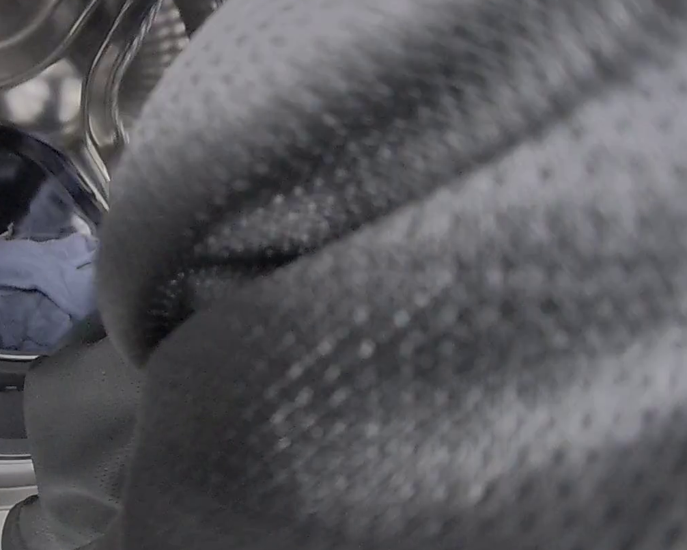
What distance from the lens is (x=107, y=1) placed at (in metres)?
0.236

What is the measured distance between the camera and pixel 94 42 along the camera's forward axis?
0.826 feet

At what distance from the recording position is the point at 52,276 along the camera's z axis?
0.822 ft

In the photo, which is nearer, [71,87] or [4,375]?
[4,375]

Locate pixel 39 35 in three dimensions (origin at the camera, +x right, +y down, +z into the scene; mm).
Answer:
(-276, -219, 200)

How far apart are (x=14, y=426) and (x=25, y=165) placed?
328 mm

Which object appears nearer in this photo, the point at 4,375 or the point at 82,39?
the point at 4,375

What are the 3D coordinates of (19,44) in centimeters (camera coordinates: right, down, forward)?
(-29.1, -20.6, 19.0)

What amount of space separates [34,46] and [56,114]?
0.080 meters

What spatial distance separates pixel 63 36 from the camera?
0.722 ft

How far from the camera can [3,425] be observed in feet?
0.512

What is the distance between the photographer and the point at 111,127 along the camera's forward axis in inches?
12.88

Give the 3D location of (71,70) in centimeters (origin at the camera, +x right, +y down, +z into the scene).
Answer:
(-27.0, -20.3, 24.9)

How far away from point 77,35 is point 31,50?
5.2 centimetres

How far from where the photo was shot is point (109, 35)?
10.27 inches

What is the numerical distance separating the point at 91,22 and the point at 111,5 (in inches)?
1.17

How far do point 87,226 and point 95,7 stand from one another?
0.977 ft

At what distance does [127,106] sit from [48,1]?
152 millimetres

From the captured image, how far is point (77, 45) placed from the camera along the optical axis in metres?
0.238

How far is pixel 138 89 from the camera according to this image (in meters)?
0.327
